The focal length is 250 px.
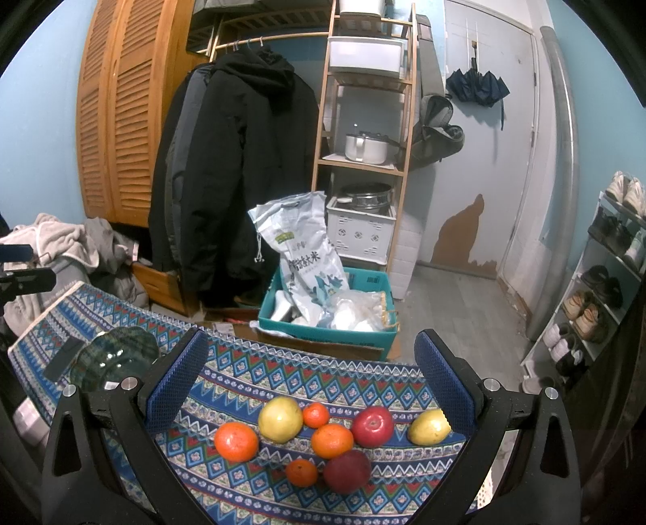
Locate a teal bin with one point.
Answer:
[327, 322]

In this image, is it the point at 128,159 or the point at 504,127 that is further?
the point at 504,127

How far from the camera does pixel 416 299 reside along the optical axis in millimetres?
1290

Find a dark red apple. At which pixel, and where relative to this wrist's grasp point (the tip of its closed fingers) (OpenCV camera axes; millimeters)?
(347,470), offset (46, 241, 112)

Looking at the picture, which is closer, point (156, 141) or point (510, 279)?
point (156, 141)

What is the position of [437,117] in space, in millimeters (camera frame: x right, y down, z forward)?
(419, -484, 660)

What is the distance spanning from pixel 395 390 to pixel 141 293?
3.739 ft

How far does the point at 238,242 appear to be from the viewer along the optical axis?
751 mm

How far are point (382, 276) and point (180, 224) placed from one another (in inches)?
25.26

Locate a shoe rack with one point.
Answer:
[613, 313]

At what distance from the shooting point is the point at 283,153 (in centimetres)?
74.2

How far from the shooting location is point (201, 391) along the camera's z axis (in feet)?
1.231

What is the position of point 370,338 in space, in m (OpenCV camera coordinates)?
(0.143, 0.190, 0.582)

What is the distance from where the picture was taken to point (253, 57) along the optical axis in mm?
551

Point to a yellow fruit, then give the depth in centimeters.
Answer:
[428, 426], 29.9 centimeters

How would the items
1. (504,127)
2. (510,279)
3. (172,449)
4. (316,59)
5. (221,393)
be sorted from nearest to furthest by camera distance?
(172,449) → (221,393) → (316,59) → (504,127) → (510,279)

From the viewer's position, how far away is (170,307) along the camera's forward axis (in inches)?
40.57

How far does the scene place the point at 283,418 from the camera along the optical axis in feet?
1.040

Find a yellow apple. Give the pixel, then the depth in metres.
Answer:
(280, 419), 0.315 metres

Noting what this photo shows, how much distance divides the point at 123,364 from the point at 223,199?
1.600 ft

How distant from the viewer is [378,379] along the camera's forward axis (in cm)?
43.2

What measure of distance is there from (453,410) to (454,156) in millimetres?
1599

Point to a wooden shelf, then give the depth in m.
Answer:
[363,167], 0.736 m
